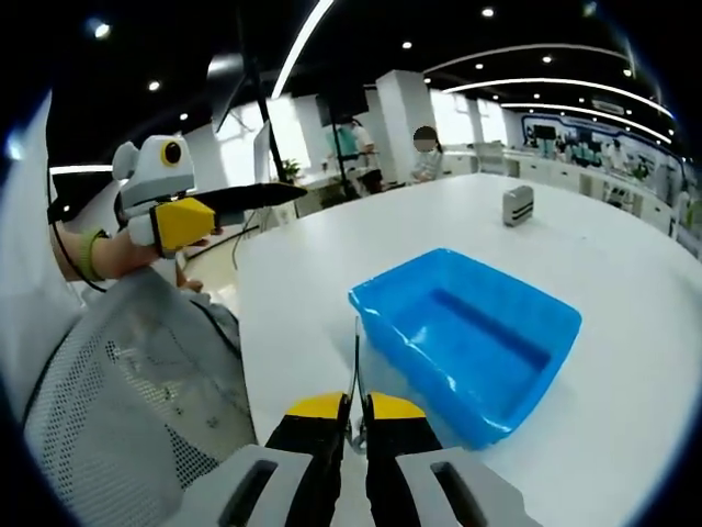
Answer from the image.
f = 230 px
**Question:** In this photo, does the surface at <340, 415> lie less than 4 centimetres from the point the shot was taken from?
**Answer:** No.

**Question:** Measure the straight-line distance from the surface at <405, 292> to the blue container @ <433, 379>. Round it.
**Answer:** Just about 11 centimetres.

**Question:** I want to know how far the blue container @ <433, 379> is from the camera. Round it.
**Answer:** About 12 centimetres.

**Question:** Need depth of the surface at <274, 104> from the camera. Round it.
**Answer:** It's 307 centimetres away.

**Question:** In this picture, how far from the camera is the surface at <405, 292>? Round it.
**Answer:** Looks like 23 centimetres.

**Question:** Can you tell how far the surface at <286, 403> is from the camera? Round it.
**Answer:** 17 centimetres.

